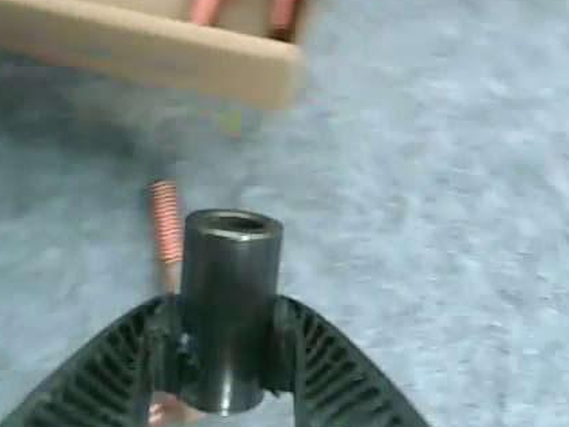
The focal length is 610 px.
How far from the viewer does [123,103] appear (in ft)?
0.672

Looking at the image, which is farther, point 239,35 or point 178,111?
point 178,111

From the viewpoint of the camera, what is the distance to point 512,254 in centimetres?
20.3

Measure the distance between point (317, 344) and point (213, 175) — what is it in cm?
10.3

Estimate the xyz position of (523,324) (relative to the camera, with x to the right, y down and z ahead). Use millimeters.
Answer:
(76, 35, 201)

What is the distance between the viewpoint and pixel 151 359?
11.1 cm

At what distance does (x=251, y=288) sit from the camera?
115 mm

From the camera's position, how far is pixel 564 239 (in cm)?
20.4

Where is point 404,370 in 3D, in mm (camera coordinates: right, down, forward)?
(38, 50, 199)

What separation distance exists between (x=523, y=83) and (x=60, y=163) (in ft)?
0.519

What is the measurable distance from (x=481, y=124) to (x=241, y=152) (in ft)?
0.265

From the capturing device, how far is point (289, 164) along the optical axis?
8.04 inches

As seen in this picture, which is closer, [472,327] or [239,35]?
[239,35]

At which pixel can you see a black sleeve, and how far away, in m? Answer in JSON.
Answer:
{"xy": [230, 258], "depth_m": 0.113}

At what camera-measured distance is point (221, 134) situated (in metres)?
0.205

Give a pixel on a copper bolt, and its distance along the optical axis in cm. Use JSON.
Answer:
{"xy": [167, 227], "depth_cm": 19.5}

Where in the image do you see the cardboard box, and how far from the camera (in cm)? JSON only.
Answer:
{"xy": [94, 39], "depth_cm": 17.0}

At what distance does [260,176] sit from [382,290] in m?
0.055

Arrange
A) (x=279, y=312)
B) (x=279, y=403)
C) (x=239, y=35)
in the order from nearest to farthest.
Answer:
(x=279, y=312) < (x=239, y=35) < (x=279, y=403)

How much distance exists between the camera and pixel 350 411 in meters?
0.094
